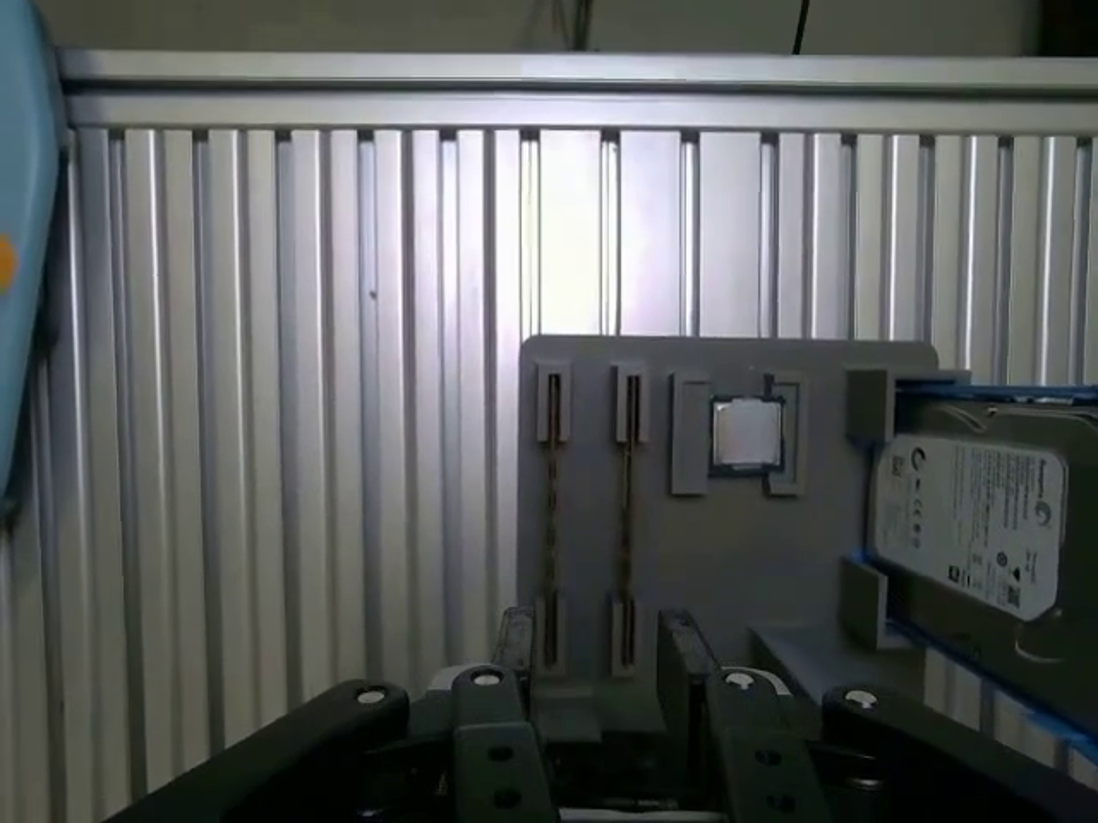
Query: I'm about to grab the square silver processor. How wide is it? In mm, please. Tell me briefly.
Result: About 33mm.
Query: For this image, determine the depth of the square silver processor. In mm, please. Tell me briefly.
Result: About 316mm from the camera.
